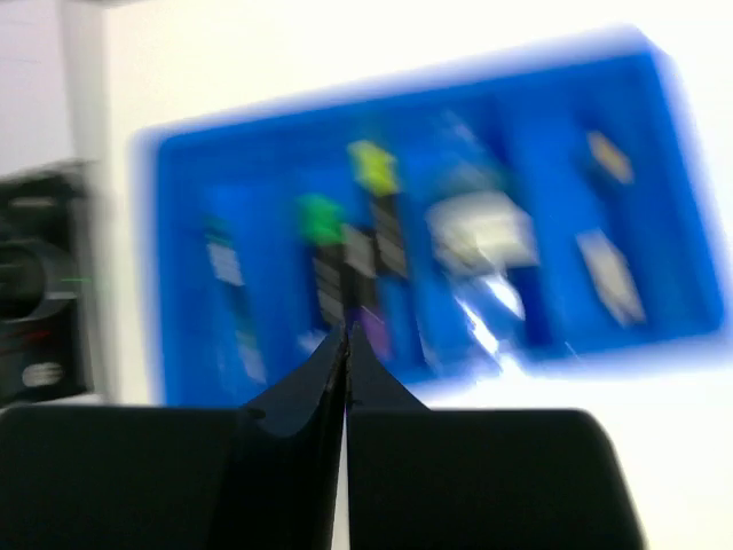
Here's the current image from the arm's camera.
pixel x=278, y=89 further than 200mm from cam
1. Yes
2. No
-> 1
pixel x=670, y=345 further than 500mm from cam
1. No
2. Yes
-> 1
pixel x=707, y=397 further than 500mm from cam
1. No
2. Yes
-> 1
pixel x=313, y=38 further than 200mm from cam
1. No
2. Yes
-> 2
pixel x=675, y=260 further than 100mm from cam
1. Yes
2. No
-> 1
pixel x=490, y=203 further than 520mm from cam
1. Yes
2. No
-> 2
